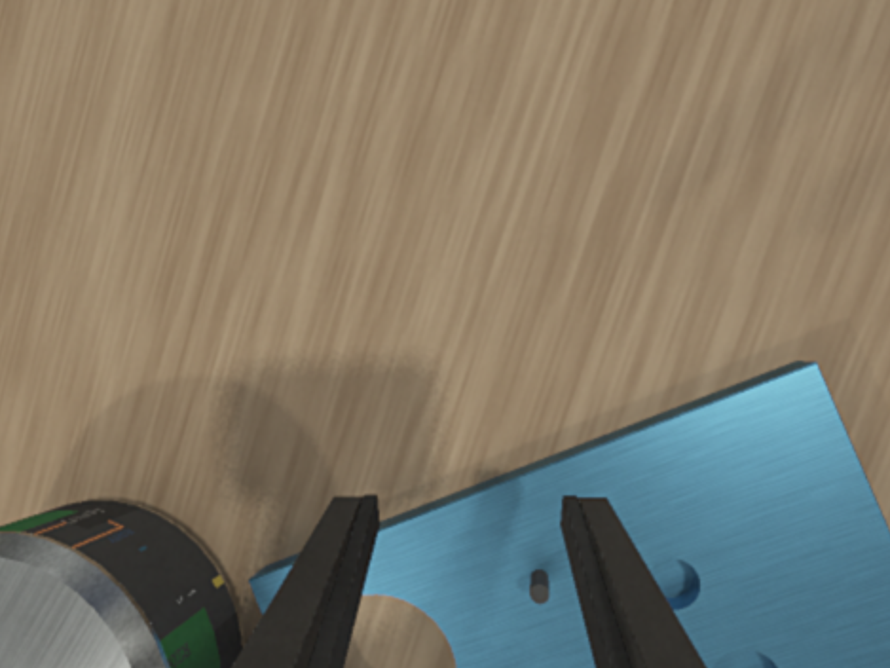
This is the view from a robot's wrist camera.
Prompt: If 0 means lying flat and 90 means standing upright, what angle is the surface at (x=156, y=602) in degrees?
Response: 90°

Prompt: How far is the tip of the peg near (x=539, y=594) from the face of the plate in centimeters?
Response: 0.8 centimeters

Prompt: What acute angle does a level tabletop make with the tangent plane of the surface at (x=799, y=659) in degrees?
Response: 0°

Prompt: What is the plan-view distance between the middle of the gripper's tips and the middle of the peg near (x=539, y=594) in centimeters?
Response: 3.2 centimeters

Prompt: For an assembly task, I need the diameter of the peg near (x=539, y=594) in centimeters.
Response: 0.5 centimeters

